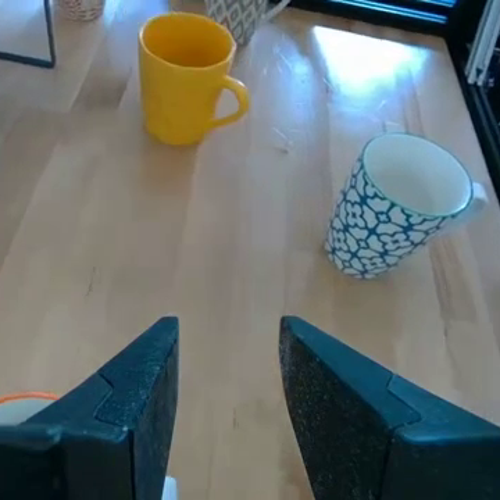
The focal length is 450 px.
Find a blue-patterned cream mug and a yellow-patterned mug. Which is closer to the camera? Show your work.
Blue-patterned cream mug: at (374, 227), depth ≈ 33.8 cm
Yellow-patterned mug: at (186, 43), depth ≈ 45.1 cm
Comparison: 33.8 < 45.1
Closer: blue-patterned cream mug
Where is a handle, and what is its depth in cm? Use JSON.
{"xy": [232, 84], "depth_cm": 42.3}
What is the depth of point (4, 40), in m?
0.530
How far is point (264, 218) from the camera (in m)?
0.429
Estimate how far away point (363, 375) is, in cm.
7.3
